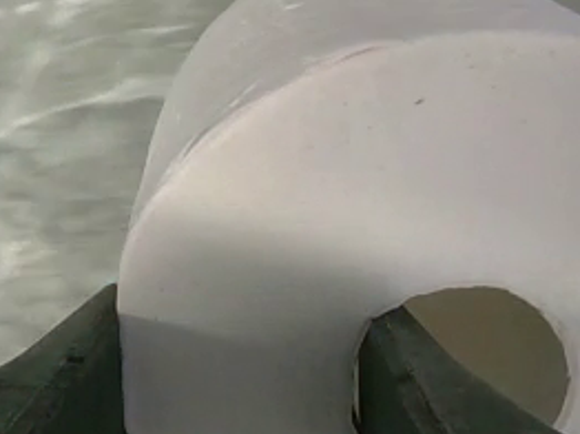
point (233, 105) distance from viewpoint	11.3cm
distance from camera to point (233, 240)	11.7cm
farther target (point (133, 1), point (361, 178))	point (133, 1)
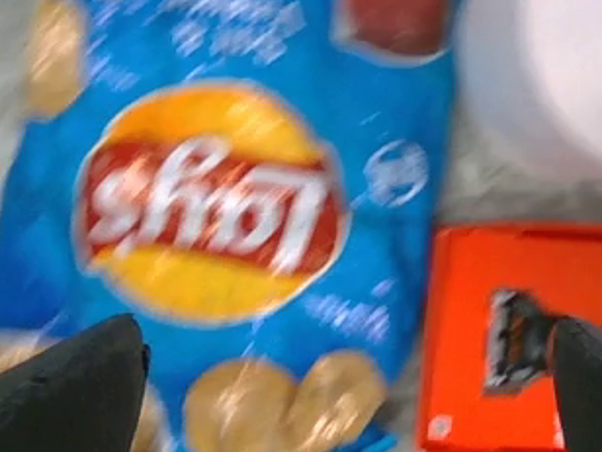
point (102, 188) distance from viewpoint	30.5cm
distance from camera to point (522, 423)	32.1cm
